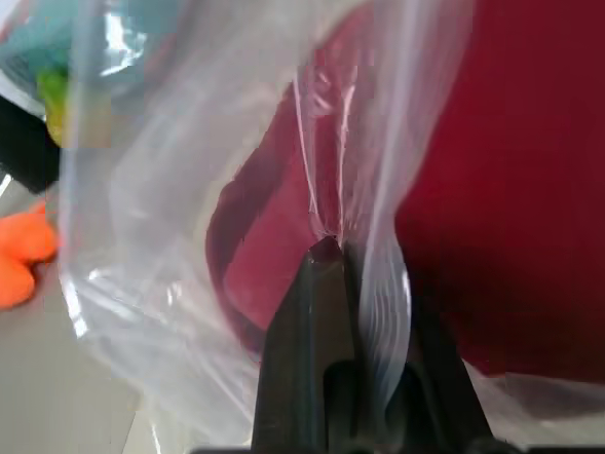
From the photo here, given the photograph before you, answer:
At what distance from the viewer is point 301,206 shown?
111mm

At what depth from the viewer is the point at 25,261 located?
0.256m

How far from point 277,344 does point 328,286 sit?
0.043 feet

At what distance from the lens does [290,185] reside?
0.115 m

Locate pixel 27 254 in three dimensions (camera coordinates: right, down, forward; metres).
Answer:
(-0.174, 0.017, 0.255)

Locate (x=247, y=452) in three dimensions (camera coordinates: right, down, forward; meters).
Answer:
(-0.007, 0.029, 0.051)

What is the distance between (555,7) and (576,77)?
0.043 ft

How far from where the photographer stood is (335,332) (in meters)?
0.062

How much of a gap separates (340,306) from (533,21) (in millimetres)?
65

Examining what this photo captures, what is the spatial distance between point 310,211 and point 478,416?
0.215ft

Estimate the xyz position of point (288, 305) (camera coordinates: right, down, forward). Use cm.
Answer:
(-0.2, 1.3, 6.8)

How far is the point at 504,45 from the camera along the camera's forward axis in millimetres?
80

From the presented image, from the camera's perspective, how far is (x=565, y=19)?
0.236 ft

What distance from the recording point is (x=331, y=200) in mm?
104

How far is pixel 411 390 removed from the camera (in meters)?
0.058

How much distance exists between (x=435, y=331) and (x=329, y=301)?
0.058ft

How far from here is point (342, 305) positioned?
0.065 metres
